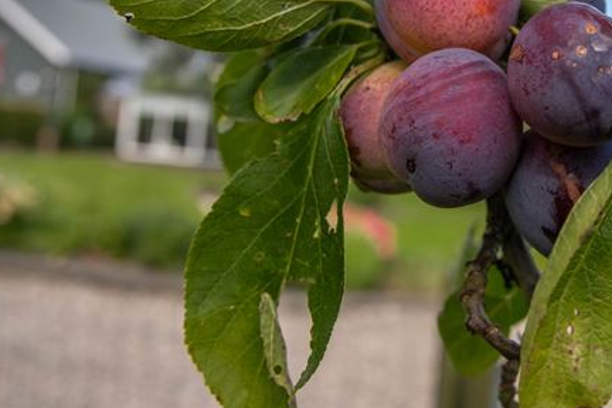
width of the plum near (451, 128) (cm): 4.4
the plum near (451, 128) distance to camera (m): 0.372
